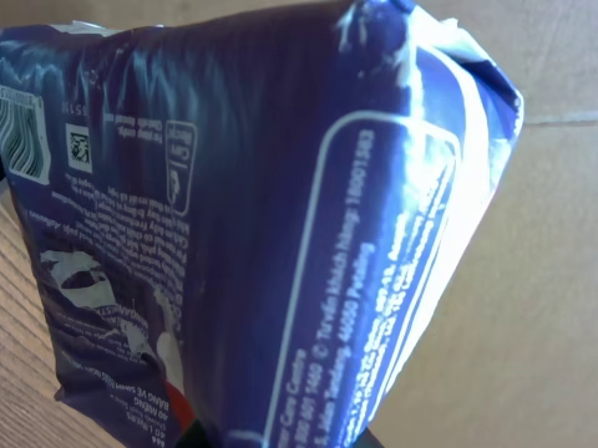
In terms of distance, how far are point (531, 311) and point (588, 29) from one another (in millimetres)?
223

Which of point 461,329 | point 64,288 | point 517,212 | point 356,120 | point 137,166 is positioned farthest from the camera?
point 461,329

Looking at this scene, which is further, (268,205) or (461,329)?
(461,329)

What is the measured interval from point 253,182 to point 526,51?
200 mm

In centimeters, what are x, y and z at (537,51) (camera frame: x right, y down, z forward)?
(11.7, -8.5, 20.4)

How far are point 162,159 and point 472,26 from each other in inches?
7.03

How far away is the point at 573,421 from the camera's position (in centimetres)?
44.9

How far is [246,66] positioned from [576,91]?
22.4cm

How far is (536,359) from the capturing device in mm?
379

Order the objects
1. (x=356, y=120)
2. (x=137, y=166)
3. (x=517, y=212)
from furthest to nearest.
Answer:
(x=517, y=212), (x=137, y=166), (x=356, y=120)

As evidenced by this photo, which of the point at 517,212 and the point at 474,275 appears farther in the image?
the point at 474,275

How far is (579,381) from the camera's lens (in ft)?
1.307

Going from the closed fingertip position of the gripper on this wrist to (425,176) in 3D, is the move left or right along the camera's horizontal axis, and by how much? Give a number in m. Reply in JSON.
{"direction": "right", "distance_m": 0.022}

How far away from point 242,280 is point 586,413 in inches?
20.51

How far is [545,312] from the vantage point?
338 millimetres

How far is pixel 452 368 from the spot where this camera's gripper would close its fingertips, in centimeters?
36.9

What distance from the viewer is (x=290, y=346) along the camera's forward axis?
2.39 inches

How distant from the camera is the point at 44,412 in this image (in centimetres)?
25.0

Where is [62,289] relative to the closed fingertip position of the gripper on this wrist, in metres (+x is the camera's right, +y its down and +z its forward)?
(-0.066, -0.015, 0.023)

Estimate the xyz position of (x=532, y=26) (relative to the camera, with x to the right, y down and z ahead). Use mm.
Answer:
(111, -94, 196)

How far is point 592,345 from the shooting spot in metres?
0.362

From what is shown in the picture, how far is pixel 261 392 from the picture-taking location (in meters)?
0.063

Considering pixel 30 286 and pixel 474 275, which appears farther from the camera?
pixel 474 275

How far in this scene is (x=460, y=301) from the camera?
13.55 inches

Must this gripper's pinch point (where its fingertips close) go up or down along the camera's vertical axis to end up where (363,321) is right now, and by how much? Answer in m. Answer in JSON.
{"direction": "up", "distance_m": 0.020}

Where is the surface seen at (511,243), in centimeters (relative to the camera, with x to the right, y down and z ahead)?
(15.0, 1.4, 29.4)

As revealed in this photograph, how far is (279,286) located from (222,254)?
0.045 feet
